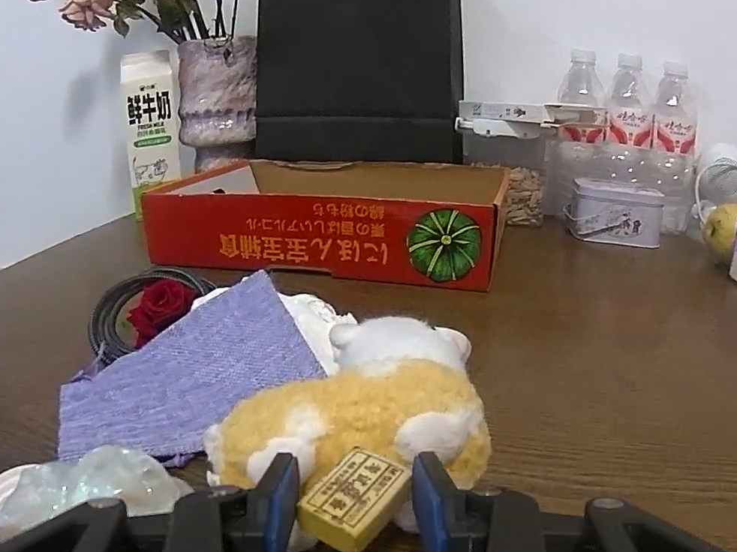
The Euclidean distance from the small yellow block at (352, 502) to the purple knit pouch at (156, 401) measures 17.9 centimetres.
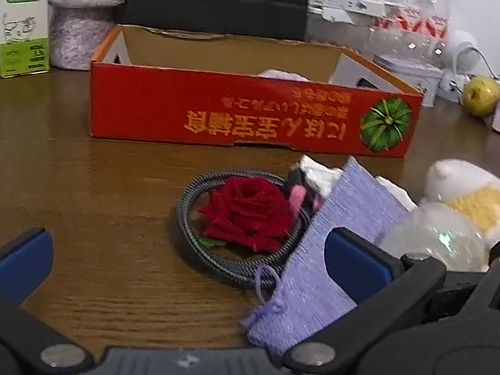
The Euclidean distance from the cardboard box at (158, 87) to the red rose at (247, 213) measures 16.2 centimetres.
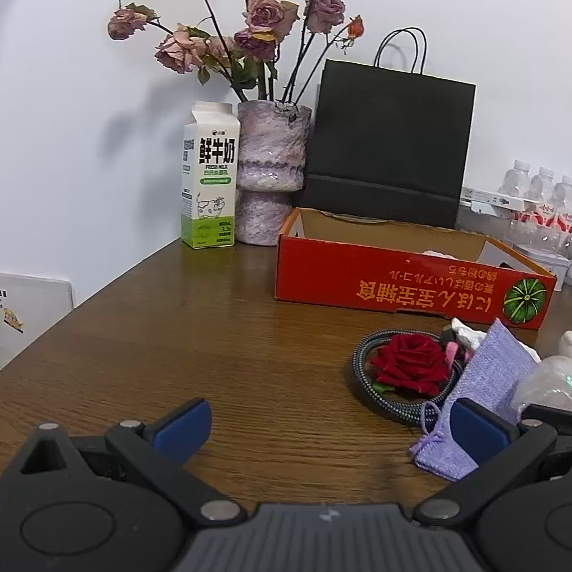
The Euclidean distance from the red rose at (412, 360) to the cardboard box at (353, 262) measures 15.3 centimetres.
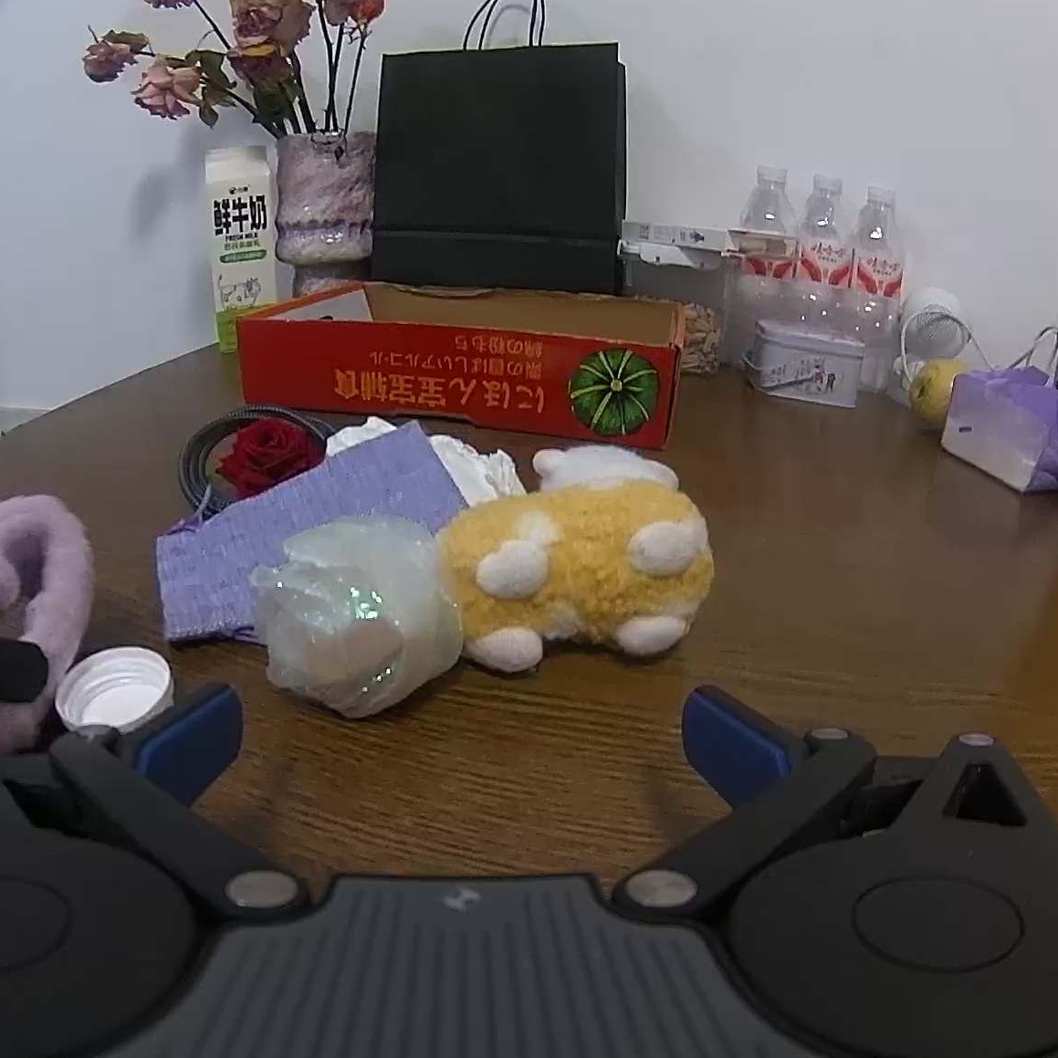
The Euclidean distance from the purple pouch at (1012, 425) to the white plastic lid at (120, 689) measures 59.0 centimetres.
